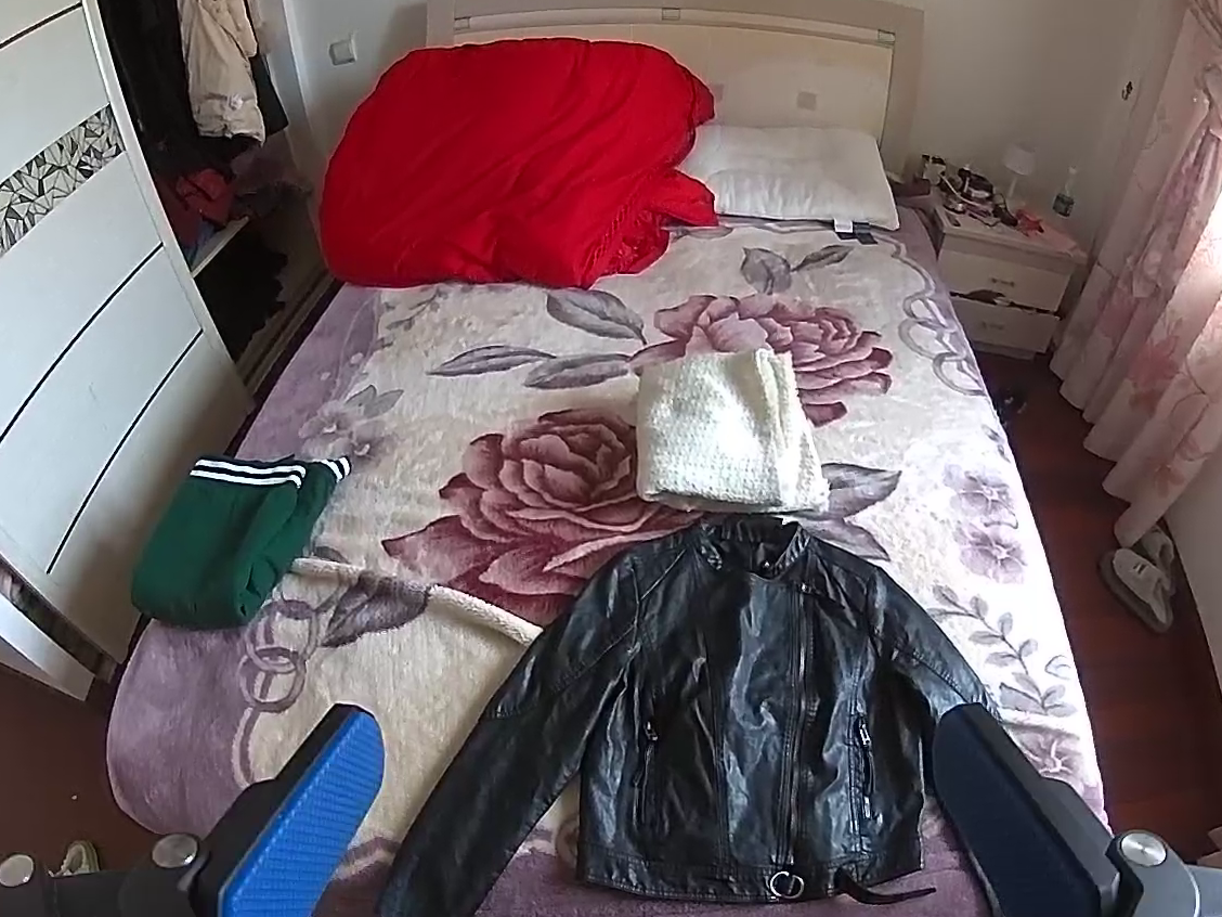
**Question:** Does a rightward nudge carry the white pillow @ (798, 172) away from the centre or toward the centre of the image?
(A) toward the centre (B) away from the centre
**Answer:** B

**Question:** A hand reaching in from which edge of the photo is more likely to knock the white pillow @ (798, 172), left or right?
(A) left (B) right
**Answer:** B

